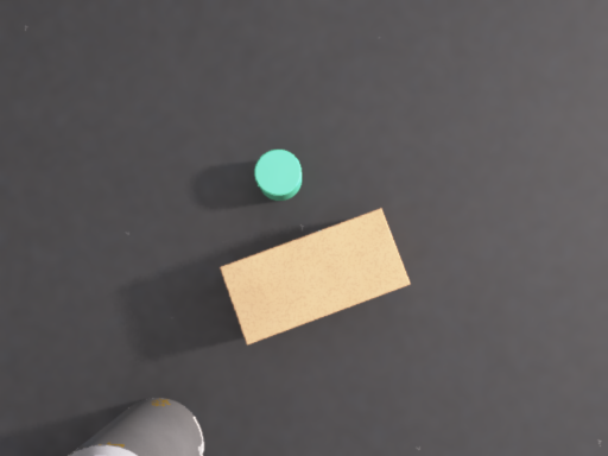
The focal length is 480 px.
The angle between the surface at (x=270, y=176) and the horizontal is 0°.
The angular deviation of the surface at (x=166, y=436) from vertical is 0°.
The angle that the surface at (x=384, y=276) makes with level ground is 0°.
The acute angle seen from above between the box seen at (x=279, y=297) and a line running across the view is 20°.
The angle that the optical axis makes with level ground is 85°.
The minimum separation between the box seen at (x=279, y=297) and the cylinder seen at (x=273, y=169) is 0.036m.
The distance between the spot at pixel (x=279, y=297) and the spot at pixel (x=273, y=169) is 0.098m.
